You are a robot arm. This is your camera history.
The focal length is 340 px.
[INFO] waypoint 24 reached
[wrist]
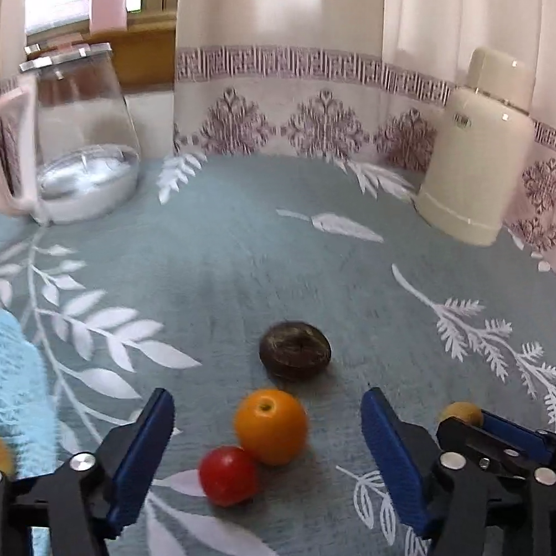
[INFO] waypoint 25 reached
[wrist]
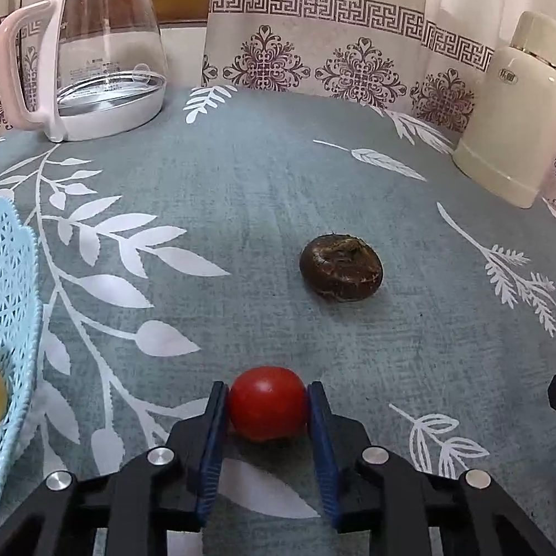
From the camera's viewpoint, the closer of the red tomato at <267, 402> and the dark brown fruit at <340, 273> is the red tomato.
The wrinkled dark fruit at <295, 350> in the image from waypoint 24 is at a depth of 20cm.
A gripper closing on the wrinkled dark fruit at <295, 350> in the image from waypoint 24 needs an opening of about 4cm.
